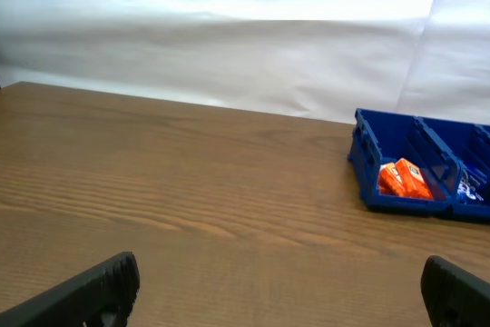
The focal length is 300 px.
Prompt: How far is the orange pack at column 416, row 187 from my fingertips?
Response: 33.1 cm.

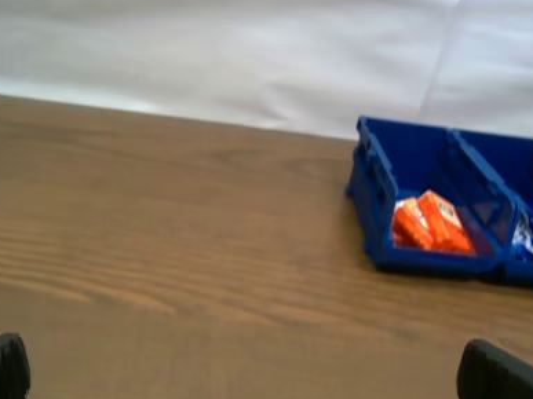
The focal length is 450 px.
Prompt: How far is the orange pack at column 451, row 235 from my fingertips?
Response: 33.2 cm.

